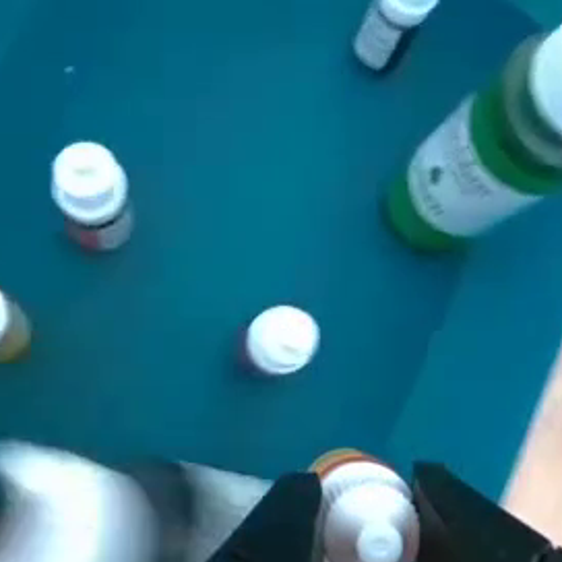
the white cap located at (91,189) aperture needed (cm): 1.8
camera range to the small white-capped bottle located at (370,519) (cm): 9.1
camera range to the white cap located at (91,189) (cm): 16.3
